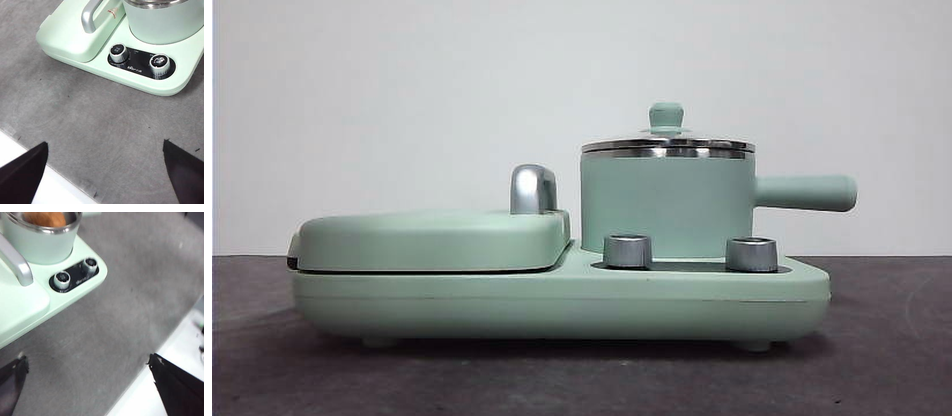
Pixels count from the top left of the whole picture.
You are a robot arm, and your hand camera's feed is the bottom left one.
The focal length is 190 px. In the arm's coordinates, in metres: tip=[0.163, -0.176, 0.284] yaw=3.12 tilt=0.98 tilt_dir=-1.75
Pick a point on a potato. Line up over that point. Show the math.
Potato: pixel (44, 218)
Going straight down, the gripper lands at: (55, 415)
Gap right in the picture ~ -0.066 m
Gap up in the picture ~ 0.327 m
Picture right, in the arm's axes = (cos(yaw), sin(yaw)) = (cos(3.12), sin(3.12)) = (-1.000, 0.022)
Picture up, in the arm's axes = (-sin(yaw), cos(yaw)) = (-0.022, -1.000)
Move = gap right * picture right + gap up * picture up = -0.066 * (-1.000, 0.022) + 0.327 * (-0.022, -1.000) = (0.059, -0.328) m
Goal = tip + move = (0.163, -0.176) + (0.059, -0.328) = (0.222, -0.504) m
Distance to move = sqrt(0.059**2 + (-0.328)**2) = 0.333 m
Lined up to begin with (within 0.02 m)? 0.333 >= 0.02, so no
